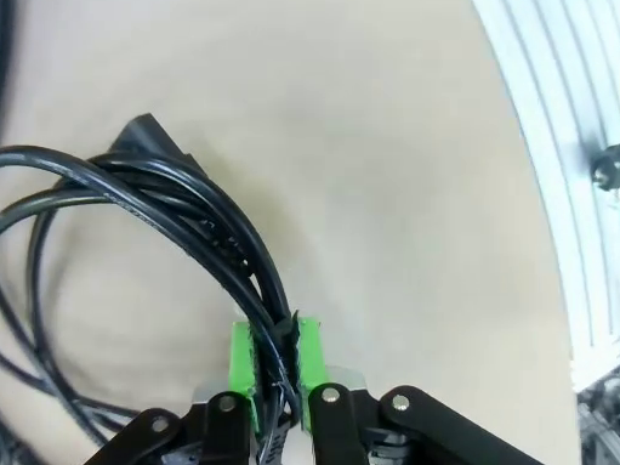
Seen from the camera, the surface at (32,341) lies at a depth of 19.0 cm.
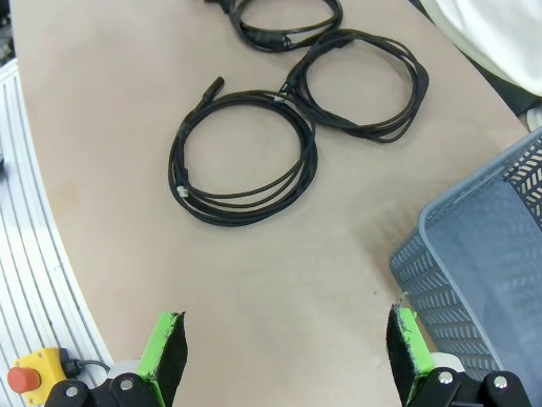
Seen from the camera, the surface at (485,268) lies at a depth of 37.8 cm.
